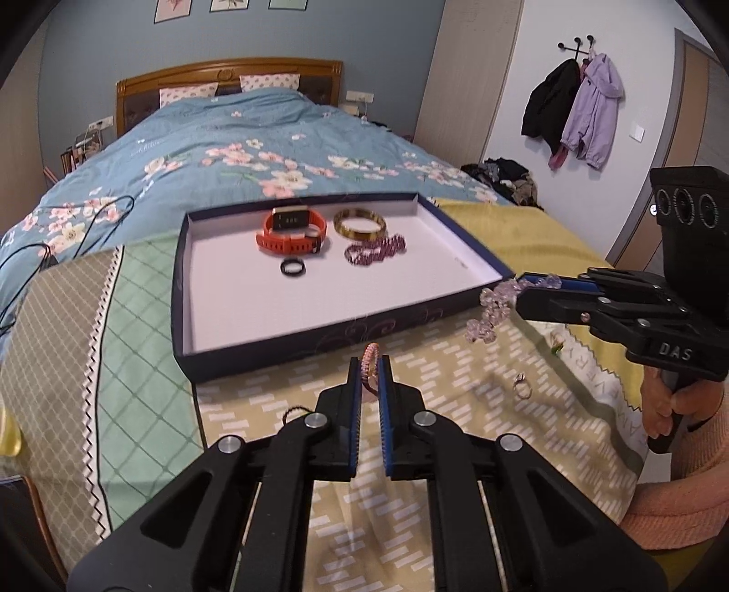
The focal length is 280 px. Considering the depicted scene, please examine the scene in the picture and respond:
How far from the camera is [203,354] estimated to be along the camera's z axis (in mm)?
138

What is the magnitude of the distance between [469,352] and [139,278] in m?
0.310

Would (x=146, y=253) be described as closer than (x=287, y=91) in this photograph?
Yes

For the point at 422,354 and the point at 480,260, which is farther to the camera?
the point at 480,260

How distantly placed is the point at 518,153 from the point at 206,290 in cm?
203.2

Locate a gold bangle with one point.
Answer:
(360, 223)

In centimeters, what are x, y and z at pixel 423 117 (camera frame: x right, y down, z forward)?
(53.9, -171.2, 230.3)

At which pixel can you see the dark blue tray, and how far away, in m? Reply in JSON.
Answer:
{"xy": [319, 339], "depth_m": 0.177}

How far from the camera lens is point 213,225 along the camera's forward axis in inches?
10.41

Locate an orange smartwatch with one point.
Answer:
[291, 232]

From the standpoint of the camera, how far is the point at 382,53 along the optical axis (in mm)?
1763

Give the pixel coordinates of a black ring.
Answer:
(292, 266)

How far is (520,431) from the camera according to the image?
0.165 meters

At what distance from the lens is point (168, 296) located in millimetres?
198

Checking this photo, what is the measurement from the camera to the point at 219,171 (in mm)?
495

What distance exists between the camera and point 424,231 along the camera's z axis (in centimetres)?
35.2

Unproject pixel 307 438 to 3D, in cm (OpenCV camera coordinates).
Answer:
(-1.7, 4.2, 7.2)

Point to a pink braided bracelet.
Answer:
(371, 364)

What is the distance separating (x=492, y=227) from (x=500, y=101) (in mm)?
1881

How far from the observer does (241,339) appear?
0.609ft

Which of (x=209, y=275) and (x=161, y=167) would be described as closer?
(x=209, y=275)

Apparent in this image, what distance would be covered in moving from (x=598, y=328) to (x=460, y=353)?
0.120 metres

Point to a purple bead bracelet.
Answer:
[376, 250]
